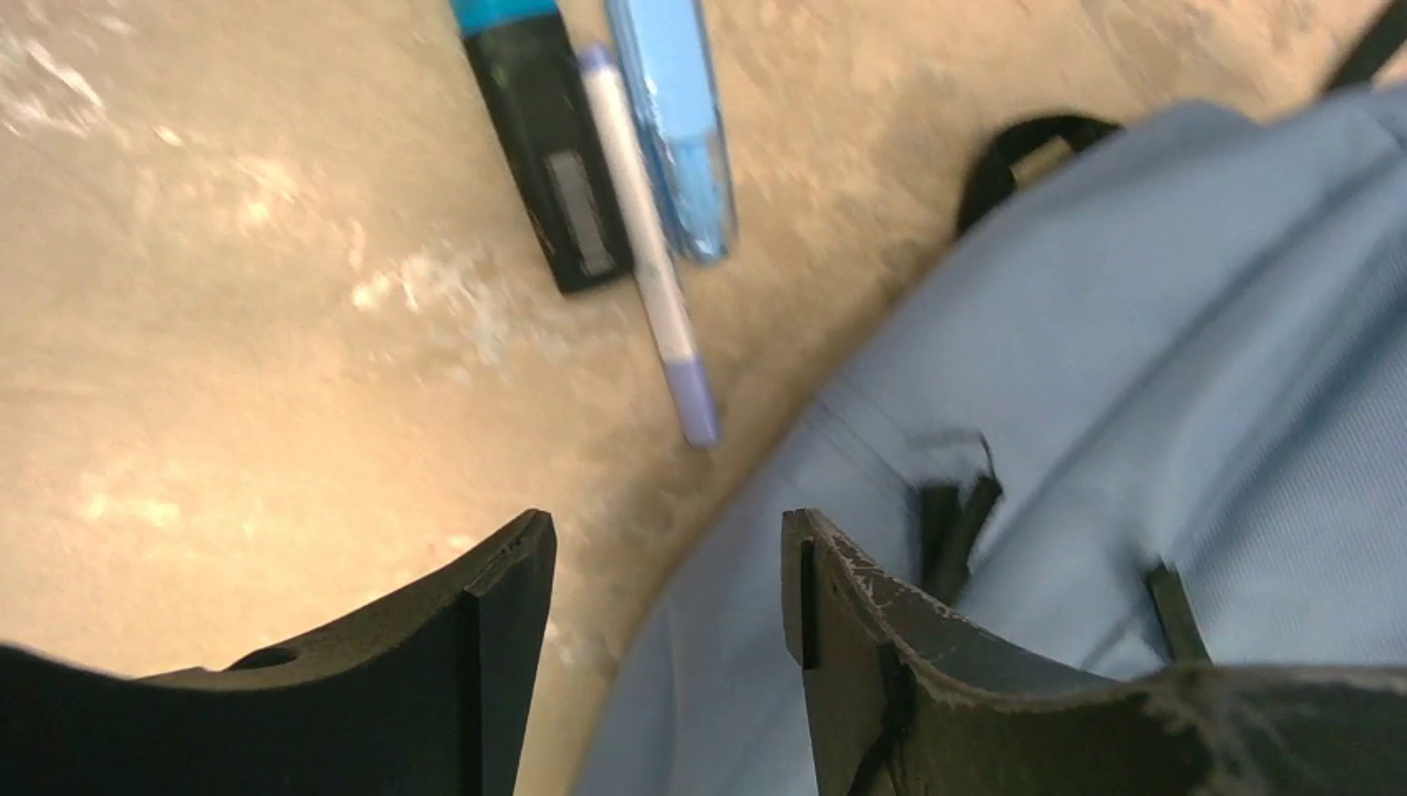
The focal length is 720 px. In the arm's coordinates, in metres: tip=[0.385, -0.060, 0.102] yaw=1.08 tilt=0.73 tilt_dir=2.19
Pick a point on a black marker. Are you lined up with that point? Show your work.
Black marker: pixel (550, 166)
Going straight down, the gripper lands at: (587, 435)
Error right in the picture ≈ -0.012 m
Error up in the picture ≈ 0.080 m
Picture right, in the arm's axes = (cos(yaw), sin(yaw)) = (cos(1.08), sin(1.08)) = (0.471, 0.882)
Picture up, in the arm's axes = (-sin(yaw), cos(yaw)) = (-0.882, 0.471)
Move = error right * picture right + error up * picture up = -0.012 * (0.471, 0.882) + 0.080 * (-0.882, 0.471) = (-0.076, 0.027) m
Target = tip + move = (0.385, -0.060) + (-0.076, 0.027) = (0.309, -0.033) m
Length of the move = sqrt((-0.076)^2 + 0.027^2) = 0.081 m
Lined up (within 0.02 m)? 0.081 >= 0.02, so no
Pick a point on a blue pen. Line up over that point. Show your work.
Blue pen: pixel (672, 116)
Going straight down, the gripper lands at: (587, 435)
Error right in the picture ≈ 0.023 m
Error up in the picture ≈ 0.095 m
Picture right, in the arm's axes = (cos(yaw), sin(yaw)) = (cos(1.08), sin(1.08)) = (0.471, 0.882)
Picture up, in the arm's axes = (-sin(yaw), cos(yaw)) = (-0.882, 0.471)
Move = error right * picture right + error up * picture up = 0.023 * (0.471, 0.882) + 0.095 * (-0.882, 0.471) = (-0.073, 0.065) m
Target = tip + move = (0.385, -0.060) + (-0.073, 0.065) = (0.312, 0.005) m
Length of the move = sqrt((-0.073)^2 + 0.065^2) = 0.098 m
Already lined up (within 0.02 m)? 0.098 >= 0.02, so no
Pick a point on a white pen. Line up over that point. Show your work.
White pen: pixel (647, 249)
Going straight down, the gripper lands at: (587, 435)
Error right in the picture ≈ 0.018 m
Error up in the picture ≈ 0.058 m
Picture right, in the arm's axes = (cos(yaw), sin(yaw)) = (cos(1.08), sin(1.08)) = (0.471, 0.882)
Picture up, in the arm's axes = (-sin(yaw), cos(yaw)) = (-0.882, 0.471)
Move = error right * picture right + error up * picture up = 0.018 * (0.471, 0.882) + 0.058 * (-0.882, 0.471) = (-0.043, 0.043) m
Target = tip + move = (0.385, -0.060) + (-0.043, 0.043) = (0.342, -0.017) m
Length of the move = sqrt((-0.043)^2 + 0.043^2) = 0.061 m
Already lined up (within 0.02 m)? 0.061 >= 0.02, so no
